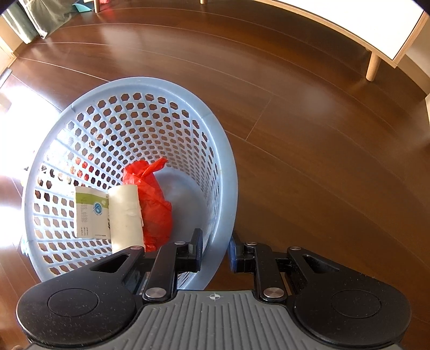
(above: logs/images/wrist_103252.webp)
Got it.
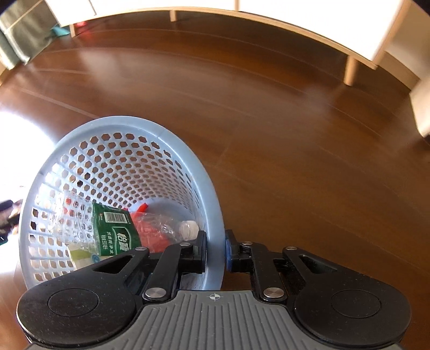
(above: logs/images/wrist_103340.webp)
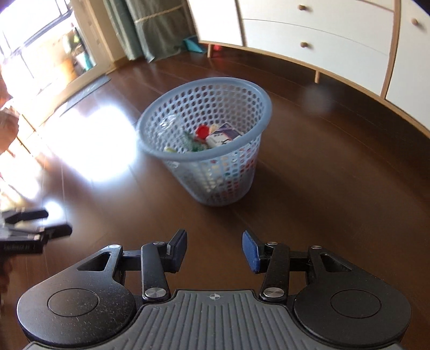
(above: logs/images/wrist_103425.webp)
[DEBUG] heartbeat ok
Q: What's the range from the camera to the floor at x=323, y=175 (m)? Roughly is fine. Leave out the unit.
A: 0.42
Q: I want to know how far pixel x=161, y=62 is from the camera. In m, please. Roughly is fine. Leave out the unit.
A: 1.25
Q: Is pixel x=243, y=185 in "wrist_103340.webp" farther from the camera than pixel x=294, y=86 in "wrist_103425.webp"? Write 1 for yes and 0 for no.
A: 0
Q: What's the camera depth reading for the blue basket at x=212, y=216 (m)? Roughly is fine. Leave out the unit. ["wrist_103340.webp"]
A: 0.12
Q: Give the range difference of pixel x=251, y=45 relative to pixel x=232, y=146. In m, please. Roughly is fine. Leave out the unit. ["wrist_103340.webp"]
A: 0.13
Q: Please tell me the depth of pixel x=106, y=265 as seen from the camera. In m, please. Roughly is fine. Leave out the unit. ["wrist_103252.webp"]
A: 0.07
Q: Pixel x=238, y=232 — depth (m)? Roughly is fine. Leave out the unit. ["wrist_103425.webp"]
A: 0.39
